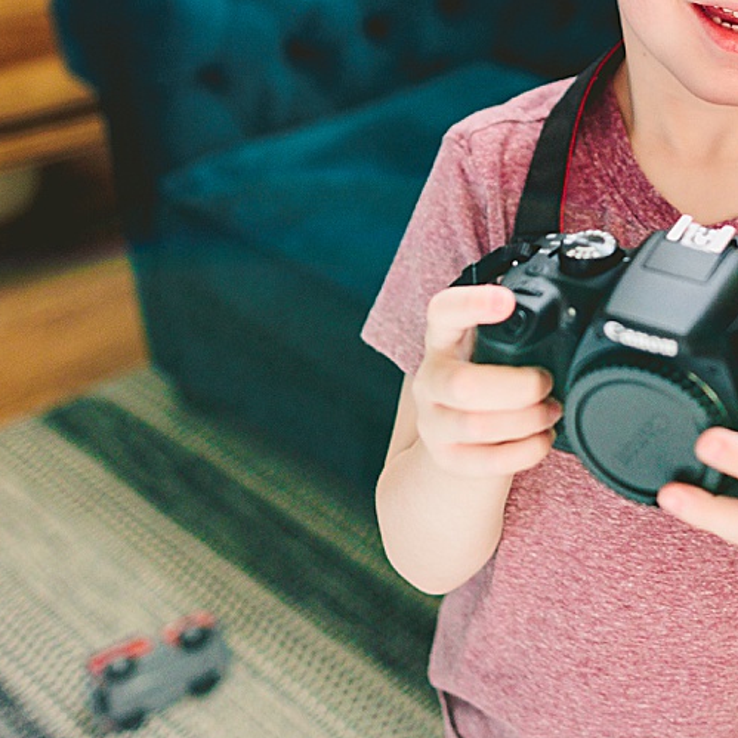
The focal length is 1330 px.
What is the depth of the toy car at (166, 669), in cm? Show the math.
Edges: (90, 705), (227, 646)
Actual size ~ 15.5 cm
Apparent size = sqrt((227 - 90)**2 + (705 - 646)**2) = 149 px
Depth = focal length * actual size / apparent size = 1330 * 15.5 / 149 = 138.4 cm
